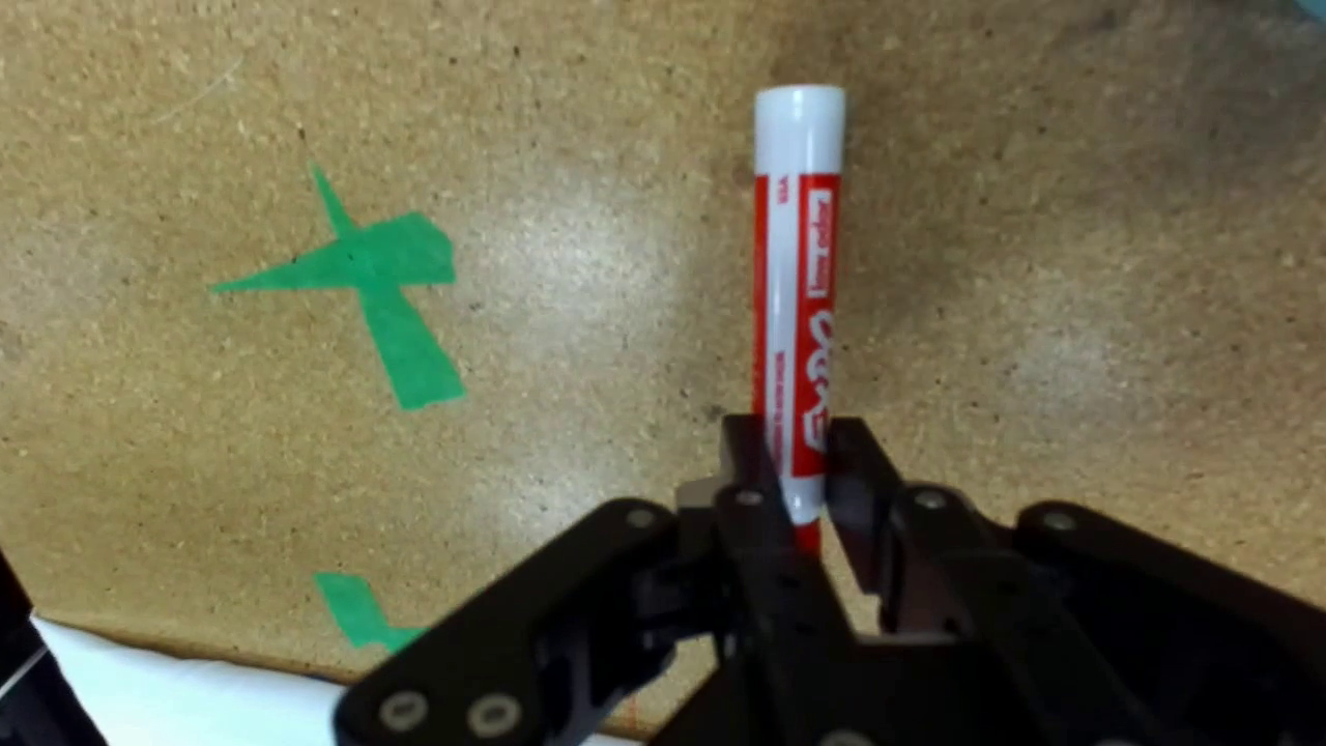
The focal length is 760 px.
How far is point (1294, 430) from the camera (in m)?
0.190
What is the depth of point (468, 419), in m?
0.231
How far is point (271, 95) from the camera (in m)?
0.181
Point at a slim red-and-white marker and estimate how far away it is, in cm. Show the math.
Pixel: (798, 302)
Edges: (753, 316), (832, 317)
Size in the image = √((832 - 753)² + (317 - 316)²) = 79 px
Real size ≈ 1.6 cm
Distance from the camera = focal length × real size / size in the image = 760 × 1.6 / 79 = 15.4 cm
